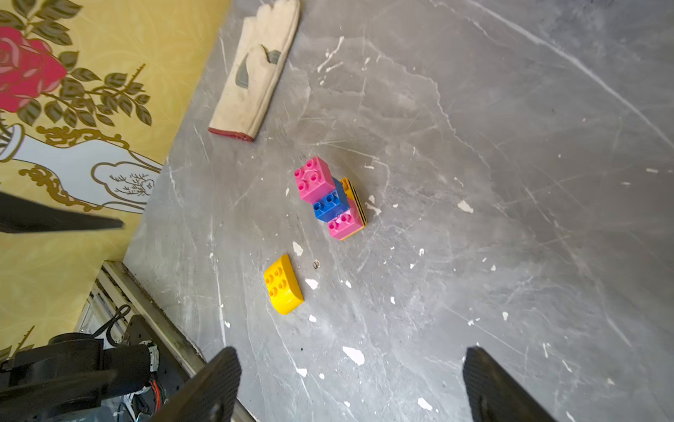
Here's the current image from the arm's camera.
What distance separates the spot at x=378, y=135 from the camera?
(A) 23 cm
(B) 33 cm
B
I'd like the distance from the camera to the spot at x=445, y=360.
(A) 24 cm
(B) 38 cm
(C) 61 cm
A
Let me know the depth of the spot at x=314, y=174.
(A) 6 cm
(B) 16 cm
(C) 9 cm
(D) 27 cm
D
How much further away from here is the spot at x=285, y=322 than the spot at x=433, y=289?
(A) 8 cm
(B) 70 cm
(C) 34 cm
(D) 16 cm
A
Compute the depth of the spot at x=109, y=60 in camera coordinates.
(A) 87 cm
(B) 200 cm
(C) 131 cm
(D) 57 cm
D
